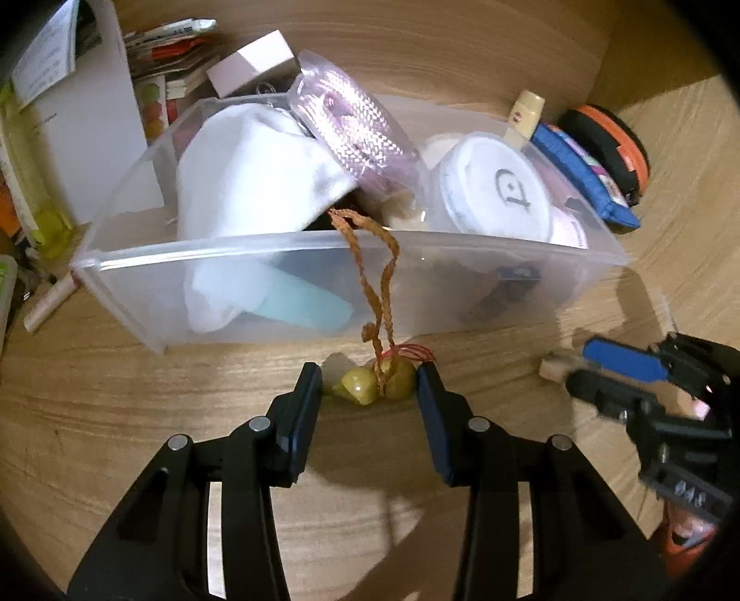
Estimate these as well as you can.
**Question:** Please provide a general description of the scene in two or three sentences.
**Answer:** A translucent plastic bin stands on a wood-grain surface and holds a white cloth item, a shiny pinkish packet and a round white container. In front of it, a black gripper holds yellowish-green beads attached to an orange-brown cord. Various small items lie around the bin, and part of another black mechanical device is visible on the right.

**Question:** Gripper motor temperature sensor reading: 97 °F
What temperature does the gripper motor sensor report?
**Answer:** 97 °F

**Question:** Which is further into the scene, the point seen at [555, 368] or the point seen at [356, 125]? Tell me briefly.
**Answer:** The point seen at [555, 368] lies farther out.

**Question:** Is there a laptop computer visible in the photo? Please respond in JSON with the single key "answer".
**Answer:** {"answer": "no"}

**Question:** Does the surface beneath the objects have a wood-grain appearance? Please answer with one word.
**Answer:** Yes

